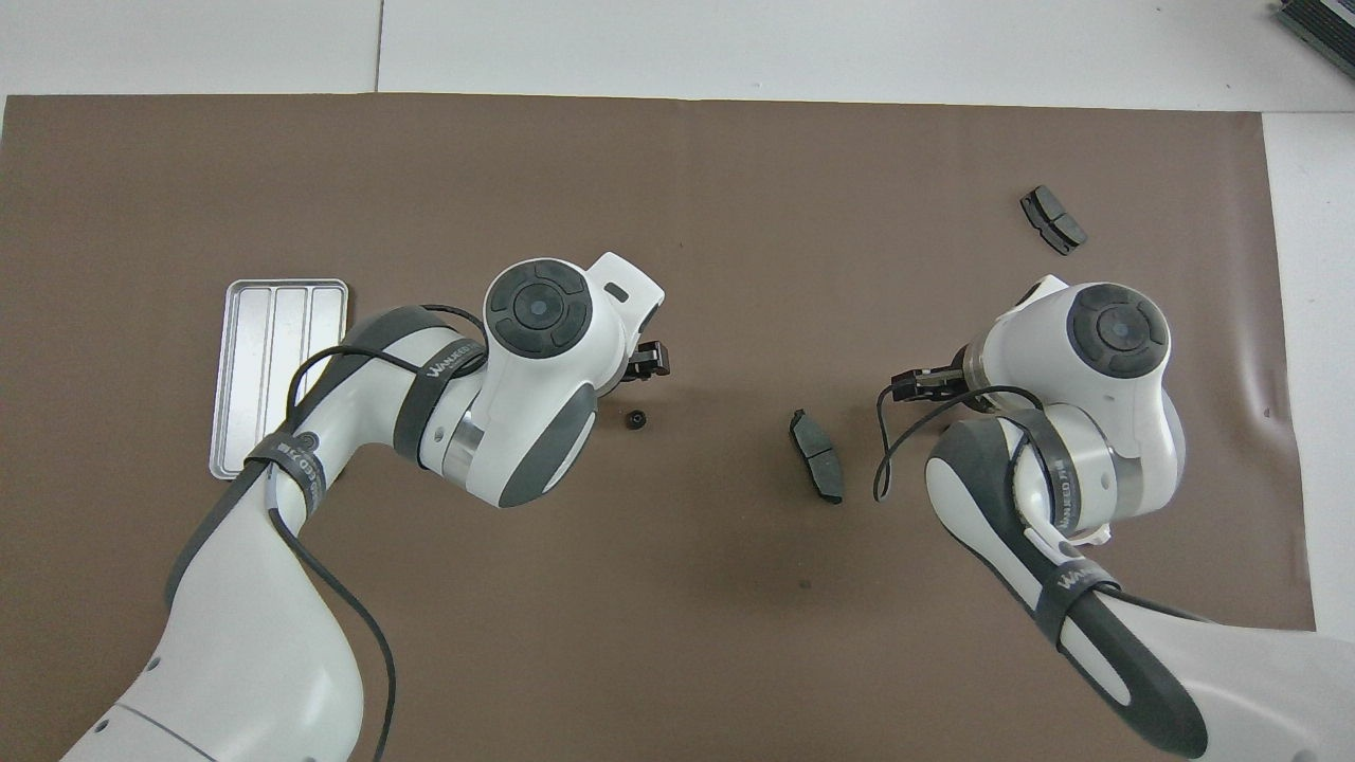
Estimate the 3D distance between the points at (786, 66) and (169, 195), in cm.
79.7
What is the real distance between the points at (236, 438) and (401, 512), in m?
0.21
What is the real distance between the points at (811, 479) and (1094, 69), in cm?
65.3
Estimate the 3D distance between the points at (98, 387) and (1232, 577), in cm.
137.0
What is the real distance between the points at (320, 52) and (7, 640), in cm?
78.8
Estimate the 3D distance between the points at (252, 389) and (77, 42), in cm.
53.4
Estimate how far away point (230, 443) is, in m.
0.86
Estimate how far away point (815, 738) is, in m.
0.82
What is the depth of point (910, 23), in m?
0.96
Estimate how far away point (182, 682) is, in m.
0.35
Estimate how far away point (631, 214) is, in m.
0.90
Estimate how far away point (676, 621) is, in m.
0.85
